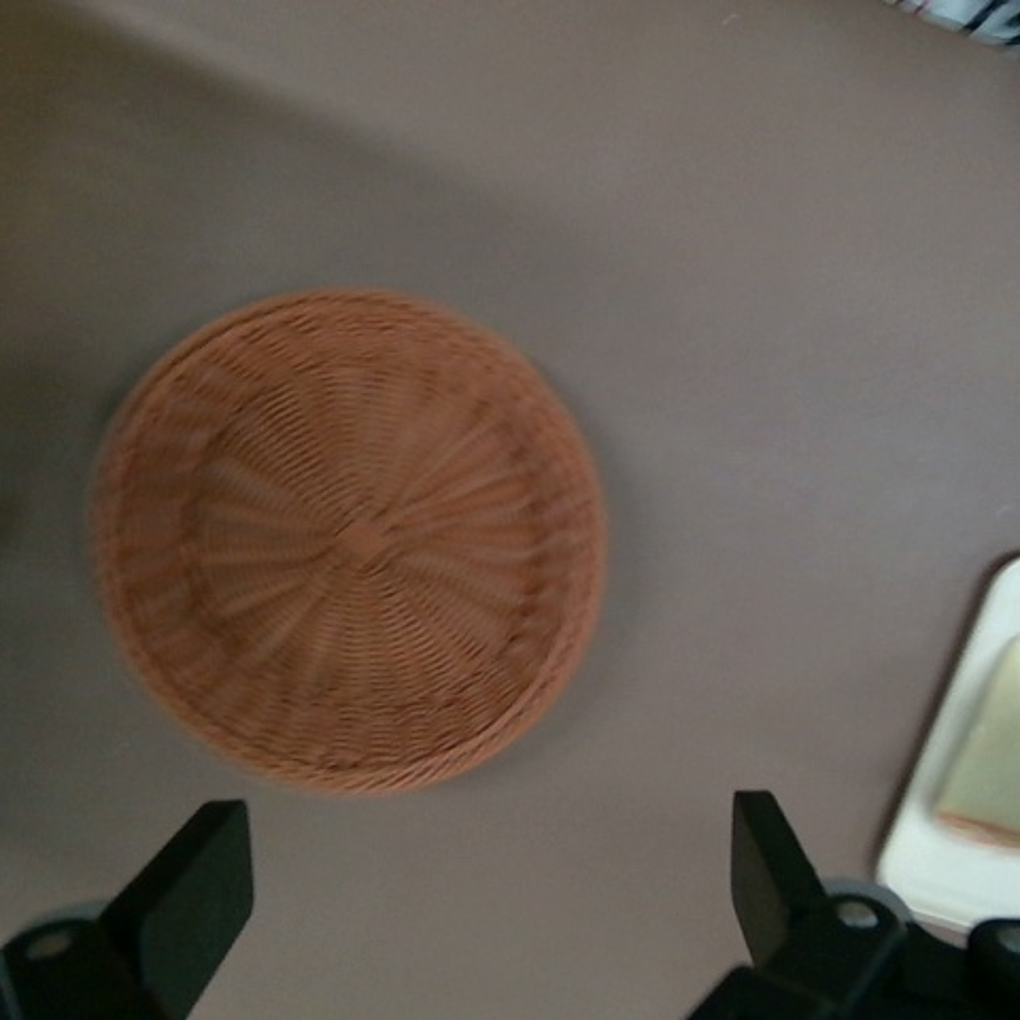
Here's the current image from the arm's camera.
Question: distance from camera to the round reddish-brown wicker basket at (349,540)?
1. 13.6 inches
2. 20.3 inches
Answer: 2

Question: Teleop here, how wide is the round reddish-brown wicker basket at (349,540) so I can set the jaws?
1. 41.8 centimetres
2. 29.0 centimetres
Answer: 2

